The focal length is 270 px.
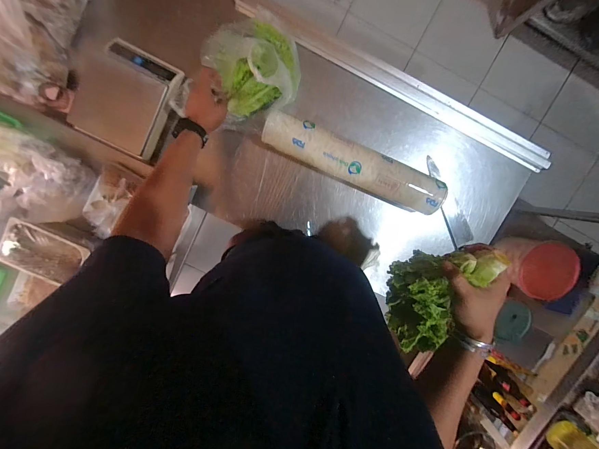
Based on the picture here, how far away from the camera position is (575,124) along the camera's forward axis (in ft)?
4.372

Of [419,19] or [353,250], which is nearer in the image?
[353,250]

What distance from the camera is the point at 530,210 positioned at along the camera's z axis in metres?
1.492

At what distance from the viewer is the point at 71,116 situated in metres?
0.631

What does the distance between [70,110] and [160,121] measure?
0.200m

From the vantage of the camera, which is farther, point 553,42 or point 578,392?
point 553,42

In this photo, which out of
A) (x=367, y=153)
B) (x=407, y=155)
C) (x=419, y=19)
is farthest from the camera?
(x=419, y=19)

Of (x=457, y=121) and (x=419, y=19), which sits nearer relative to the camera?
(x=457, y=121)

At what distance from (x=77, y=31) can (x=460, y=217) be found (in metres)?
1.079

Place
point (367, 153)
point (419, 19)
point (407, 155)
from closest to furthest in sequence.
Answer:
point (367, 153)
point (407, 155)
point (419, 19)

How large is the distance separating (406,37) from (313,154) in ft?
3.801

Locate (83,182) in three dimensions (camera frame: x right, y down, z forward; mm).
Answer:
(-474, -91, 592)

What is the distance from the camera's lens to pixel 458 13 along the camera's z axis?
1370mm

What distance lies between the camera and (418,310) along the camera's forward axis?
1.485 ft

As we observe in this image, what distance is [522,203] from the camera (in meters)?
1.534

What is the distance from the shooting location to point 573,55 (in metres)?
1.342

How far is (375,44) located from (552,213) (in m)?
1.278

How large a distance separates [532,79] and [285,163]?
1.442 metres

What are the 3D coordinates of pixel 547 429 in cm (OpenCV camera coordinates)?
(74.9, 61.8, 81.4)

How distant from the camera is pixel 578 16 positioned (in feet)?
3.794

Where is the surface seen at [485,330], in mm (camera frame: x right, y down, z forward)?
(282, 160, 408)

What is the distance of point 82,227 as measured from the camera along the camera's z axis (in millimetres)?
651

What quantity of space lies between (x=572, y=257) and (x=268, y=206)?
137.0 cm
